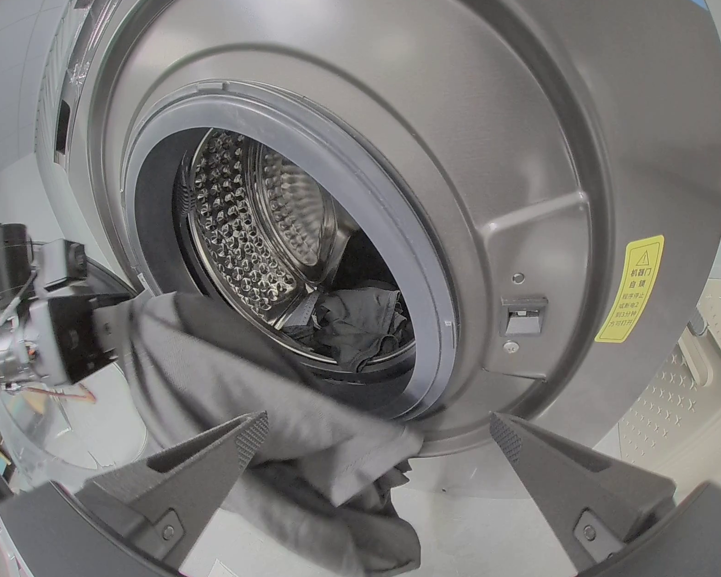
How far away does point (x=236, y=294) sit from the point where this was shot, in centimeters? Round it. 35
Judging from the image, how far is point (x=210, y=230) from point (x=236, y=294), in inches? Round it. 4
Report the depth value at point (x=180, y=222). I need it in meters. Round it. 0.24
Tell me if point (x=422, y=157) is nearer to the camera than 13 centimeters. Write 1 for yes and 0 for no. 1
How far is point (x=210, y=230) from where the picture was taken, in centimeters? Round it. 30
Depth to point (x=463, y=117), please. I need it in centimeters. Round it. 6
